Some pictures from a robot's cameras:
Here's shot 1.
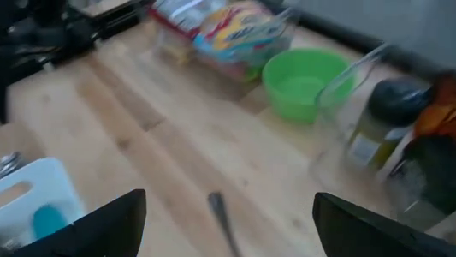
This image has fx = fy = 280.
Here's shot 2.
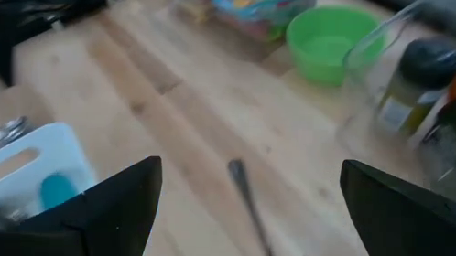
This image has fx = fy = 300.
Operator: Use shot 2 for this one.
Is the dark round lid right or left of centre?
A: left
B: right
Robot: B
